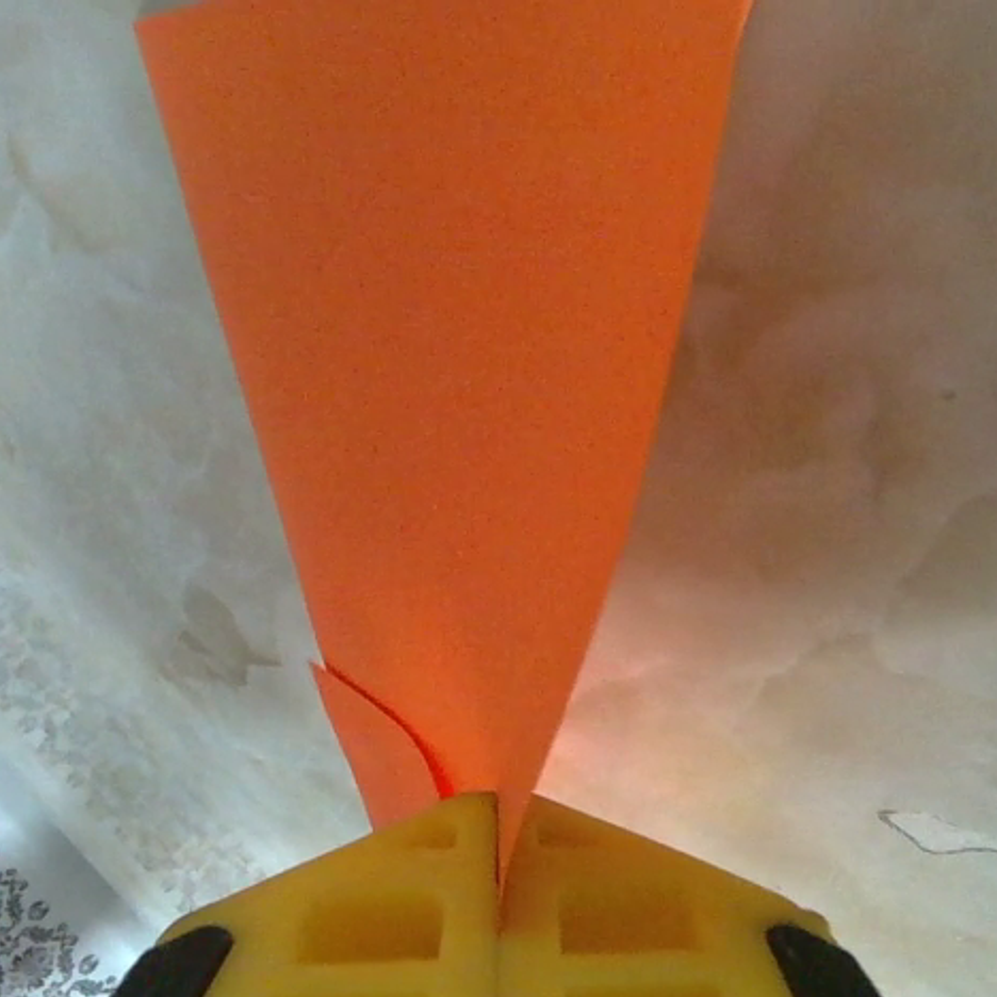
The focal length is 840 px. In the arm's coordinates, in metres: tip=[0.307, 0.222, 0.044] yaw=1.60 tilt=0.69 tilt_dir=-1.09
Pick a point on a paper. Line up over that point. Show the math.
Paper: at (446, 363)
Going straight down, the gripper lands at: (641, 643)
Gap right in the image: about -0.029 m
Gap up in the image: about 0.035 m
Image right, in the arm's axes = (cos(yaw), sin(yaw)) = (cos(1.60), sin(1.60)) = (-0.029, 1.000)
Image up, in the arm's axes = (-sin(yaw), cos(yaw)) = (-1.000, -0.029)
Move = gap right * image right + gap up * image up = -0.029 * (-0.029, 1.000) + 0.035 * (-1.000, -0.029) = (-0.034, -0.030) m
Goal = tip + move = (0.307, 0.222) + (-0.034, -0.030) = (0.273, 0.192) m
Distance to move = sqrt((-0.034)^2 + (-0.030)^2) = 0.045 m
Lined up already (within 0.02 m)? 0.045 >= 0.02, so no
